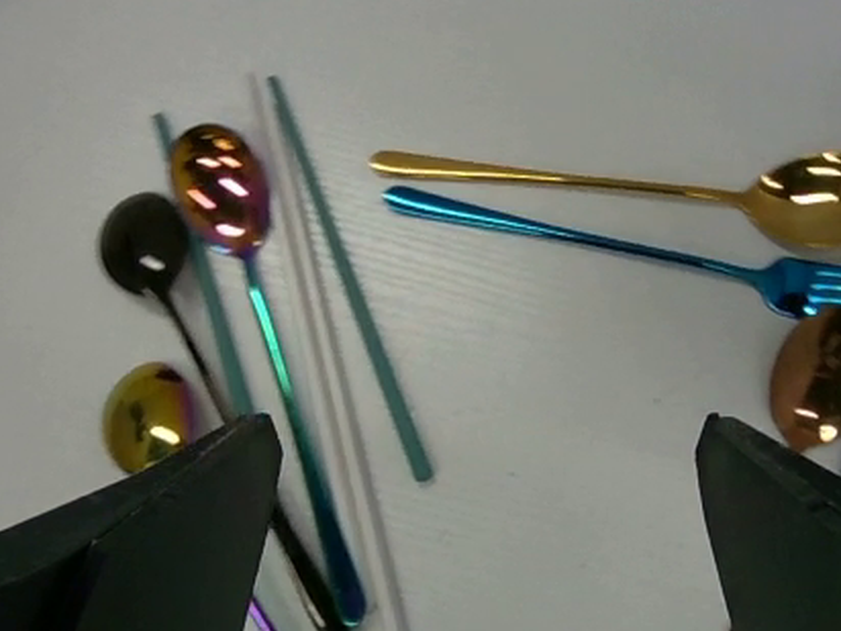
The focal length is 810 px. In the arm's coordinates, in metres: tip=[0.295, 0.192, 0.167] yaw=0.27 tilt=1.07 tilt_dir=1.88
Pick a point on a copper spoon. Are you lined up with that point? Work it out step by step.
Copper spoon: pixel (831, 374)
Going straight down, the gripper lands at: (520, 466)
Offset right in the image ~ 0.113 m
Offset up in the image ~ 0.031 m
Image right, in the arm's axes = (cos(yaw), sin(yaw)) = (cos(0.27), sin(0.27)) = (0.964, 0.267)
Image up, in the arm's axes = (-sin(yaw), cos(yaw)) = (-0.267, 0.964)
Move = offset right * image right + offset up * image up = 0.113 * (0.964, 0.267) + 0.031 * (-0.267, 0.964) = (0.101, 0.060) m
New position = tip + move = (0.295, 0.192) + (0.101, 0.060) = (0.396, 0.252) m
Distance to move = sqrt(0.101**2 + 0.060**2) = 0.117 m
Lined up (within 0.02 m)? 0.117 >= 0.02, so no
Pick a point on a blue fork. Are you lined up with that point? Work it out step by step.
Blue fork: pixel (654, 254)
Going straight down, the gripper lands at: (520, 466)
Offset right in the image ~ 0.055 m
Offset up in the image ~ 0.082 m
Image right, in the arm's axes = (cos(yaw), sin(yaw)) = (cos(0.27), sin(0.27)) = (0.964, 0.267)
Image up, in the arm's axes = (-sin(yaw), cos(yaw)) = (-0.267, 0.964)
Move = offset right * image right + offset up * image up = 0.055 * (0.964, 0.267) + 0.082 * (-0.267, 0.964) = (0.031, 0.094) m
New position = tip + move = (0.295, 0.192) + (0.031, 0.094) = (0.326, 0.286) m
Distance to move = sqrt(0.031**2 + 0.094**2) = 0.099 m
Lined up (within 0.02 m)? 0.099 >= 0.02, so no
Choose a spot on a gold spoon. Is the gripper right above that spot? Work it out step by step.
Gold spoon: pixel (827, 201)
Going straight down, the gripper lands at: (520, 466)
Offset right in the image ~ 0.118 m
Offset up in the image ~ 0.096 m
Image right, in the arm's axes = (cos(yaw), sin(yaw)) = (cos(0.27), sin(0.27)) = (0.964, 0.267)
Image up, in the arm's axes = (-sin(yaw), cos(yaw)) = (-0.267, 0.964)
Move = offset right * image right + offset up * image up = 0.118 * (0.964, 0.267) + 0.096 * (-0.267, 0.964) = (0.088, 0.124) m
New position = tip + move = (0.295, 0.192) + (0.088, 0.124) = (0.383, 0.316) m
Distance to move = sqrt(0.088**2 + 0.124**2) = 0.152 m
Lined up (within 0.02 m)? 0.152 >= 0.02, so no
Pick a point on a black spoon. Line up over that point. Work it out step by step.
Black spoon: pixel (145, 233)
Going straight down, the gripper lands at: (520, 466)
Offset right in the image ~ -0.151 m
Offset up in the image ~ 0.094 m
Image right, in the arm's axes = (cos(yaw), sin(yaw)) = (cos(0.27), sin(0.27)) = (0.964, 0.267)
Image up, in the arm's axes = (-sin(yaw), cos(yaw)) = (-0.267, 0.964)
Move = offset right * image right + offset up * image up = -0.151 * (0.964, 0.267) + 0.094 * (-0.267, 0.964) = (-0.171, 0.050) m
New position = tip + move = (0.295, 0.192) + (-0.171, 0.050) = (0.124, 0.242) m
Distance to move = sqrt((-0.171)**2 + 0.050**2) = 0.178 m
Lined up before the move (within 0.02 m)? 0.178 >= 0.02, so no
